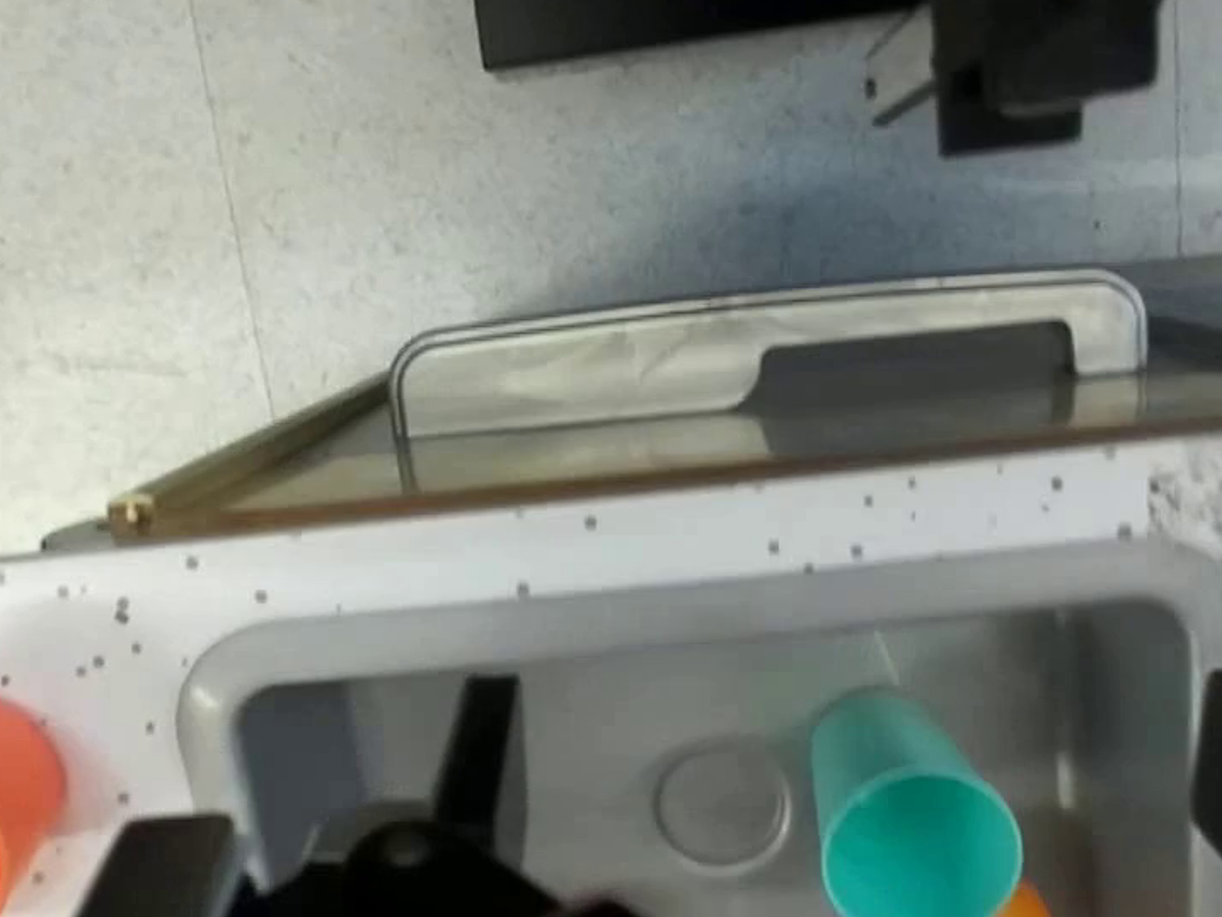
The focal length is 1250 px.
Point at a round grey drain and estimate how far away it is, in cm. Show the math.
Location: (723, 808)
Endpoints: (651, 803), (795, 803)
Size in pixels = 795 - 651 = 144 px
Physical size ≈ 4.3 cm
Depth = focal length × physical size / size in pixels = 1250 × 4.3 / 144 = 37.3 cm
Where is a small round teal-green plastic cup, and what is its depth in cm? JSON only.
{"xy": [909, 812], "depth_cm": 31.8}
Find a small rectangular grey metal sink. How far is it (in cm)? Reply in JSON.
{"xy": [674, 619], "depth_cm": 28.9}
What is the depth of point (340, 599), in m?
0.29
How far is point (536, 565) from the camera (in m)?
0.29
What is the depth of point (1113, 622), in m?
0.32
